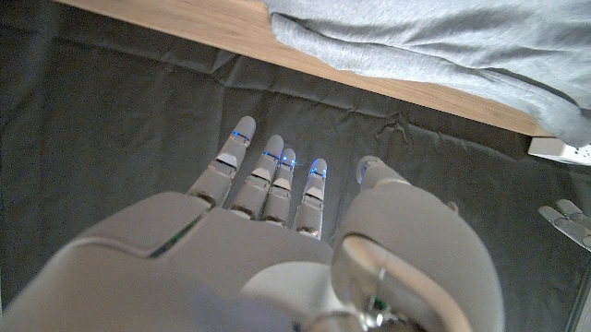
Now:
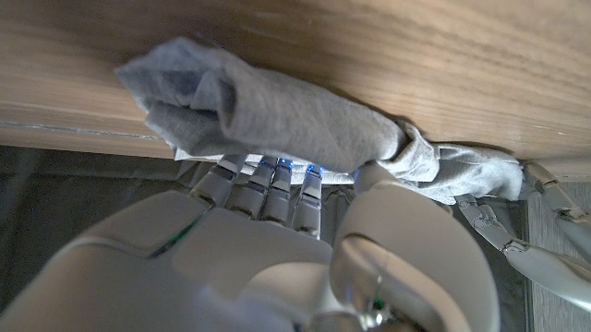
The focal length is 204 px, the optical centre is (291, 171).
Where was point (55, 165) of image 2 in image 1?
[77, 29]
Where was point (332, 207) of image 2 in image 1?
[388, 141]
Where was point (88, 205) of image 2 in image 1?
[115, 85]
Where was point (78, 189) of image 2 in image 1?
[104, 64]
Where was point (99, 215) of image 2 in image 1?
[127, 99]
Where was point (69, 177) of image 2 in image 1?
[93, 47]
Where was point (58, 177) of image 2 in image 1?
[81, 45]
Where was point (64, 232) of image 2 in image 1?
[91, 111]
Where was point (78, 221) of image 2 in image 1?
[106, 102]
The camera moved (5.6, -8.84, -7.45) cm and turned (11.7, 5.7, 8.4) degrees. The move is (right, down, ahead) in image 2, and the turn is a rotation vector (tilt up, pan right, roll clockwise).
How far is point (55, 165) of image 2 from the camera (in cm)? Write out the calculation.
In image 1: (77, 29)
Lens distortion: small, but non-square pixels can throw off triangulation
Depth by eye ~ 43.4 cm
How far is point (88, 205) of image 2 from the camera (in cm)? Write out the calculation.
In image 1: (115, 85)
Lens distortion: small, but non-square pixels can throw off triangulation
Depth by eye ~ 44.1 cm
